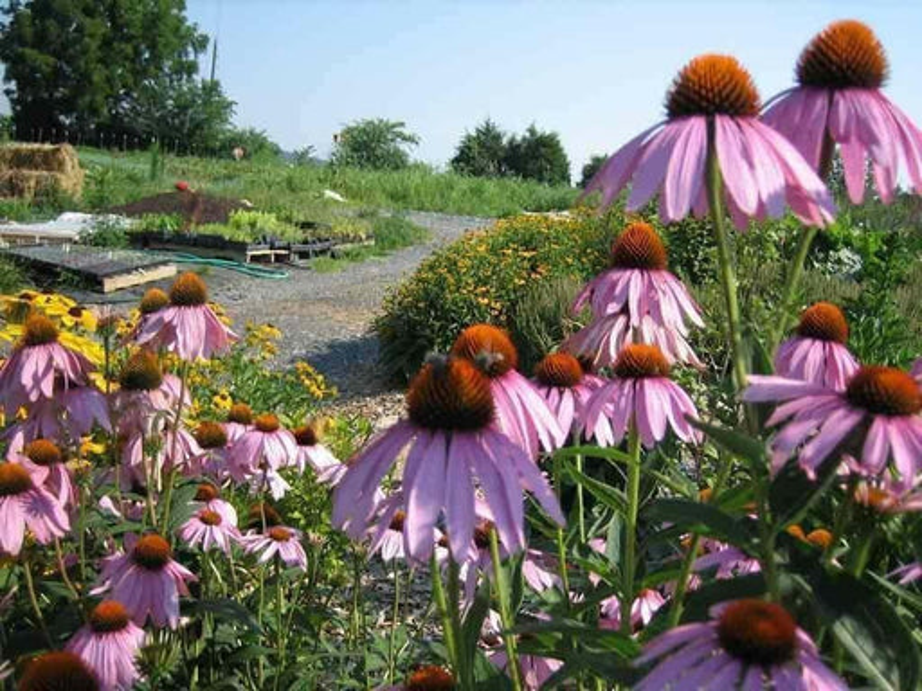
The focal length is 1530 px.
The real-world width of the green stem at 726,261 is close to 5 millimetres.
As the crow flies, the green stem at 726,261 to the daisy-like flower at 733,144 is 52 millimetres.
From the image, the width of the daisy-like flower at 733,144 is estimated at 82 millimetres.
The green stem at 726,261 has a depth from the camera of 658 millimetres.
